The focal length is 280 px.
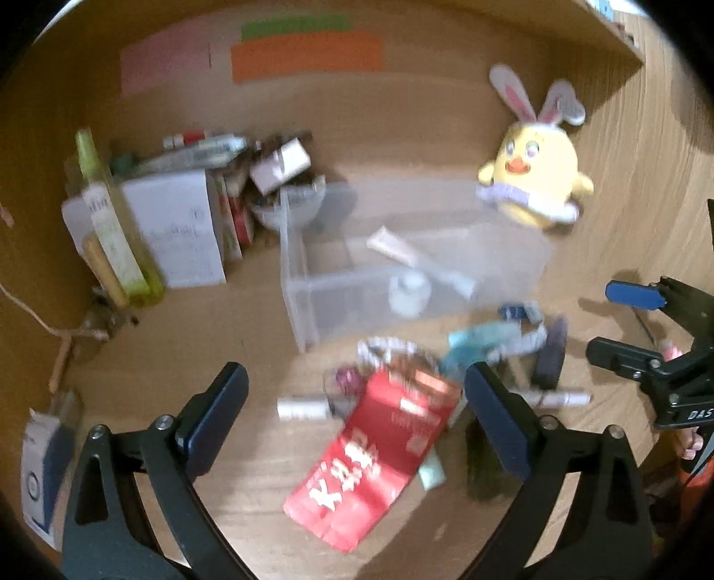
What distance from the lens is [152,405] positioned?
17.6 cm

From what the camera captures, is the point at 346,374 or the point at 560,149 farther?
the point at 560,149

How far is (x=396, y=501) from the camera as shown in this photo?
138mm

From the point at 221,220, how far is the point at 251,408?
212mm

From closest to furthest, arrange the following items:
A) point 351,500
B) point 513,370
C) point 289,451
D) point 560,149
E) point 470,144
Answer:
1. point 351,500
2. point 289,451
3. point 513,370
4. point 560,149
5. point 470,144

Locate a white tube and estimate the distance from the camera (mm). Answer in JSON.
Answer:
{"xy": [402, 254], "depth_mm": 309}

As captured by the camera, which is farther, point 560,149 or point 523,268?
point 560,149

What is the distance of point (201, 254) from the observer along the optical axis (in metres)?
0.27

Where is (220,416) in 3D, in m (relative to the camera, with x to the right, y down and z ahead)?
(-0.046, 0.043, 0.078)

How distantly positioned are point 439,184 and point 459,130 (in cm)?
15.8

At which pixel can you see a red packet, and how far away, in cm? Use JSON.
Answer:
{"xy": [379, 455], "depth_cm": 13.9}

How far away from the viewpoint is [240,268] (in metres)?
0.31

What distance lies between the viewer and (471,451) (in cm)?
16.1

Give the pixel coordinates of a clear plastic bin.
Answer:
(308, 286)

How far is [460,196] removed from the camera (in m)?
0.34

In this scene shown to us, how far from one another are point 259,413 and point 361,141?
1.232 ft

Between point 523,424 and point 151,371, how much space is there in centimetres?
28.5

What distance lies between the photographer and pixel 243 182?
0.29 m

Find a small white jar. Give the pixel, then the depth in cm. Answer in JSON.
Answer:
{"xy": [408, 295], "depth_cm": 21.5}

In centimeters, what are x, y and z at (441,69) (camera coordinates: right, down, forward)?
(12.8, -33.2, 30.3)

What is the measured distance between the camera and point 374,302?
0.21m

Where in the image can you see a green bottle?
(116, 223)
